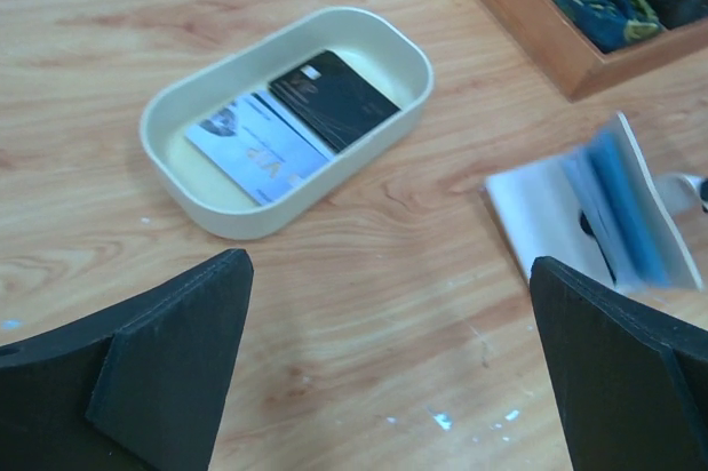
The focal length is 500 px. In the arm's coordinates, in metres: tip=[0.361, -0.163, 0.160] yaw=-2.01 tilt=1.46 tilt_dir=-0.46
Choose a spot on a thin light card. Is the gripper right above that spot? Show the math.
Thin light card: at (244, 138)
Where the gripper would land: (342, 380)
Error right in the image ≈ -0.077 m
Error up in the image ≈ 0.144 m
Image right, in the arm's axes = (cos(yaw), sin(yaw)) = (cos(-2.01), sin(-2.01)) = (-0.425, -0.905)
Image up, in the arm's axes = (-sin(yaw), cos(yaw)) = (0.905, -0.425)
Move = error right × image right + error up × image up = -0.077 × (-0.425, -0.905) + 0.144 × (0.905, -0.425) = (0.163, 0.008) m
New position = tip + move = (0.361, -0.163) + (0.163, 0.008) = (0.524, -0.155) m
Length of the move = √(0.163² + 0.008²) = 0.163 m
Lined up (within 0.02 m)? 0.163 ≥ 0.02, so no
